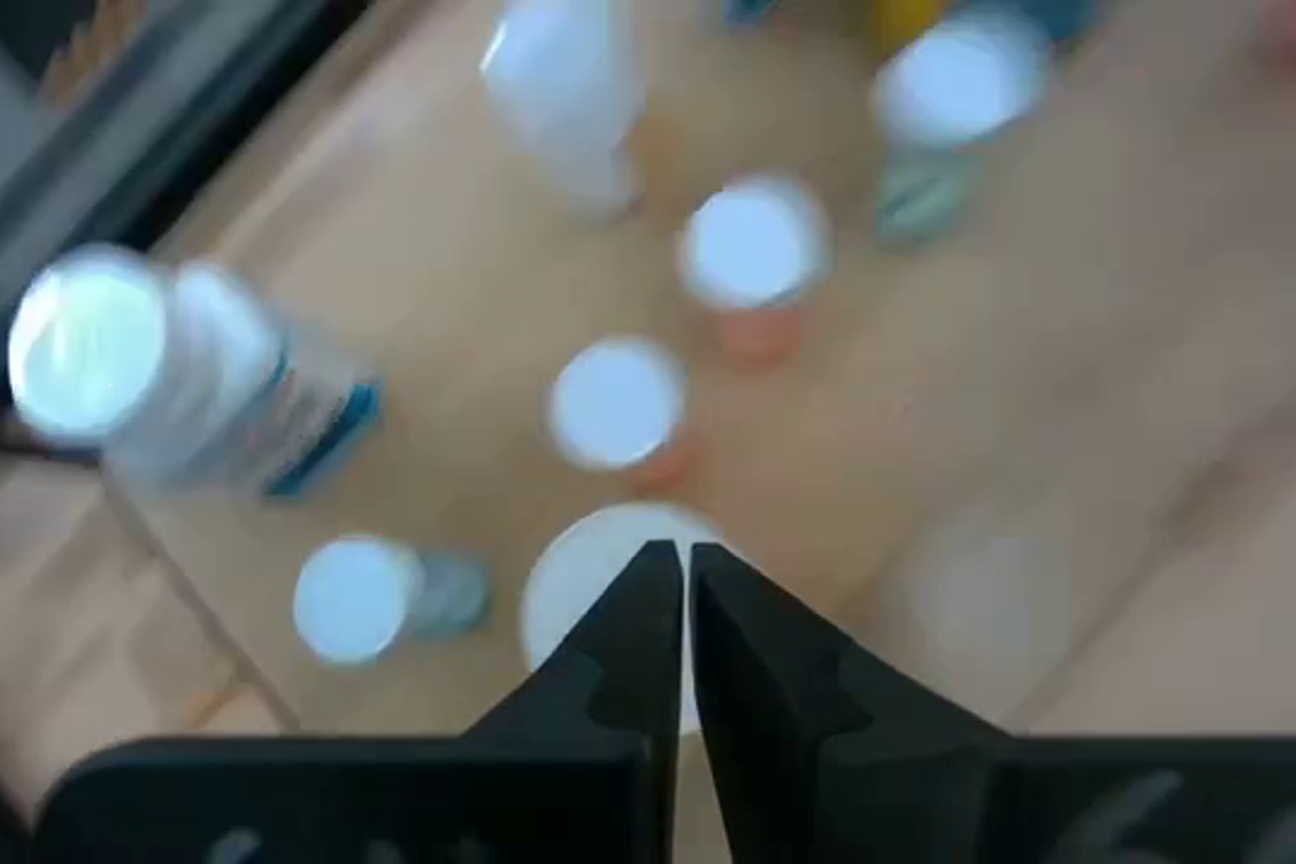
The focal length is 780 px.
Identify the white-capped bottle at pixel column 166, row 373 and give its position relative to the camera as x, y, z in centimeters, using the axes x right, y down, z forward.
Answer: (-9.3, -1.4, 16.1)
